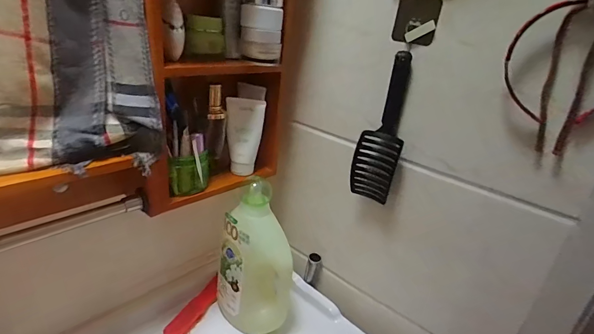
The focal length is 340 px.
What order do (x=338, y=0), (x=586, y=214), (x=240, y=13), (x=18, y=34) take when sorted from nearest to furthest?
(x=18, y=34) → (x=586, y=214) → (x=240, y=13) → (x=338, y=0)

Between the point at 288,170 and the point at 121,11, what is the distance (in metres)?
0.443

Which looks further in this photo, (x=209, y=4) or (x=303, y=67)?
(x=303, y=67)

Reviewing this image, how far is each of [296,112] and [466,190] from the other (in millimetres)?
360

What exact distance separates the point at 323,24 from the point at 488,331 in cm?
61.0

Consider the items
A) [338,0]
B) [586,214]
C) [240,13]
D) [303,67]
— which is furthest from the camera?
[303,67]

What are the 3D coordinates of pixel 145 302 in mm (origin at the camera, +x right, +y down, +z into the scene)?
(-312, 280, 711)

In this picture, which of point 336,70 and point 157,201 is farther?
point 336,70

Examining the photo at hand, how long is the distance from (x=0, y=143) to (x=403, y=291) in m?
0.654

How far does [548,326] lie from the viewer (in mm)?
514

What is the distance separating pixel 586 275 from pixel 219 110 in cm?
57.5

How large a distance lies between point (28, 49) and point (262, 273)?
46.6cm

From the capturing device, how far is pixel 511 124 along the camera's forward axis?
1.597 ft

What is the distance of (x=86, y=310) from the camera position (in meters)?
0.639

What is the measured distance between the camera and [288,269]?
63.0cm

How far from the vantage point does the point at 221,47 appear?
542 mm

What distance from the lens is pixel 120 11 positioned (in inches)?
16.57

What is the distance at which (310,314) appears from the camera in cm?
72.5

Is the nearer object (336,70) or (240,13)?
(240,13)

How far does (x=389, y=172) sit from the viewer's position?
0.563 meters

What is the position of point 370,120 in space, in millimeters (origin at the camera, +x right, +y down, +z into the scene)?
(128, -81, 596)

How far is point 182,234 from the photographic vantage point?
766 mm

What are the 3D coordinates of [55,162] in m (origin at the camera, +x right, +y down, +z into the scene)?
(-0.279, -0.005, 0.397)
